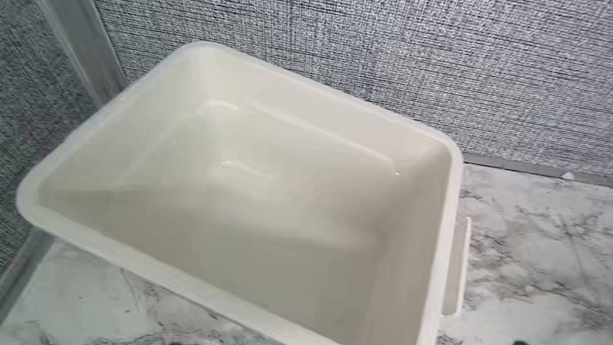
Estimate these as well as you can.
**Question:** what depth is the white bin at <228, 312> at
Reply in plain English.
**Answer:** Estimated at 0.214 m.

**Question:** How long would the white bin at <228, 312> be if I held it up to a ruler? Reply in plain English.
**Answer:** 0.355 m.

